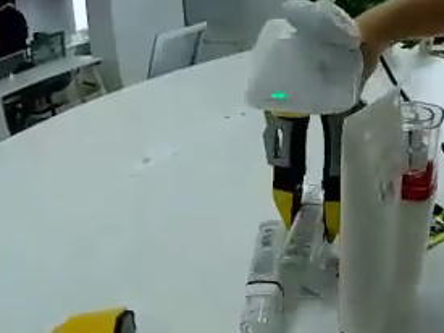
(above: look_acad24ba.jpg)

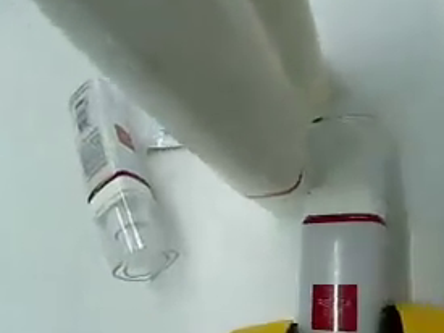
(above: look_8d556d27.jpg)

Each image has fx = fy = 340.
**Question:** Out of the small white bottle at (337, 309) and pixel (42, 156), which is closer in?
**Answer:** The small white bottle at (337, 309).

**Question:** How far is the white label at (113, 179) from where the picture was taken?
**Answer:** 15.8 cm.

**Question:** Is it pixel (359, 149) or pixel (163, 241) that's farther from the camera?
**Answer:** Pixel (163, 241).

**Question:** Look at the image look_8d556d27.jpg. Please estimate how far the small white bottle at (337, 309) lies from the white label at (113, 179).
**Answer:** 11.3 cm.

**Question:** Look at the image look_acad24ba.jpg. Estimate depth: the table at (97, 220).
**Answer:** 43.4 cm.

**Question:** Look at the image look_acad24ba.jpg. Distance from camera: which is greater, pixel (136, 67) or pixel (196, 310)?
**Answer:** Pixel (136, 67).

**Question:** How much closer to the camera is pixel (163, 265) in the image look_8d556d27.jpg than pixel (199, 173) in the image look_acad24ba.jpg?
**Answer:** 33.7 cm.

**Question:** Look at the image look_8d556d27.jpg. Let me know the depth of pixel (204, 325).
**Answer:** 14.1 cm.

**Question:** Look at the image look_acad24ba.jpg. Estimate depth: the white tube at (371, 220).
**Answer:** 13.8 cm.

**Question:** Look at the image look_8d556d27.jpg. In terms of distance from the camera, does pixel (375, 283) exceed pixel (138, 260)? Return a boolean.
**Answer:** False

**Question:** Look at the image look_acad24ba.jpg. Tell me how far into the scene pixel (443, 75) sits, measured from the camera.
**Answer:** 79.4 cm.

